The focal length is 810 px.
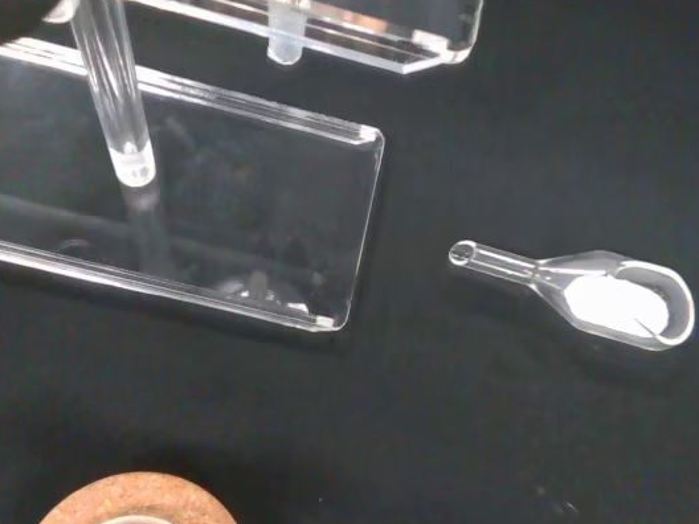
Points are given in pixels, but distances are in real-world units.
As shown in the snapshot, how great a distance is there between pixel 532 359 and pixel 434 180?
3.53 inches

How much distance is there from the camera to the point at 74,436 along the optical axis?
0.30 meters

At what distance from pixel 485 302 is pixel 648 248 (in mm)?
83

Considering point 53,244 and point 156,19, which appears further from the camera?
point 156,19

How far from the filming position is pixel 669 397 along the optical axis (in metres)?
0.34

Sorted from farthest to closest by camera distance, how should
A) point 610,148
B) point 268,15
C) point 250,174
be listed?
point 610,148 > point 250,174 > point 268,15

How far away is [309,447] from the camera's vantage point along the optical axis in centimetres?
31.6

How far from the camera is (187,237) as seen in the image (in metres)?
0.34

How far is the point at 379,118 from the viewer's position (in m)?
0.37

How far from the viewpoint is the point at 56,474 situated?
0.30 metres

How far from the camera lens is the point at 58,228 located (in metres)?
0.33

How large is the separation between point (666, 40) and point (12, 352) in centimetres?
33.4

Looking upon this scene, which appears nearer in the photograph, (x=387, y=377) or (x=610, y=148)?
(x=387, y=377)

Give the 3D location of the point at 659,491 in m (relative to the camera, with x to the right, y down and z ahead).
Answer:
(0.127, 0.094, 0.331)

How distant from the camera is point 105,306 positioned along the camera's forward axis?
322mm

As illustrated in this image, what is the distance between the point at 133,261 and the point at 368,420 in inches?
4.52

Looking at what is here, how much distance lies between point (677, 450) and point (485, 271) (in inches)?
4.27

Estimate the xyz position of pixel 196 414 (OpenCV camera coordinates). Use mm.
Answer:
(-59, 60, 313)

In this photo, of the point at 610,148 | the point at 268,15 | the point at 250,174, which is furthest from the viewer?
the point at 610,148

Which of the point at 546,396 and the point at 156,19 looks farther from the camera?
the point at 156,19

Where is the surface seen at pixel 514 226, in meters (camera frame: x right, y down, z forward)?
(0.073, -0.016, 0.360)

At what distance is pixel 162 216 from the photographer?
336 mm

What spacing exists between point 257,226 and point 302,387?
0.07 m
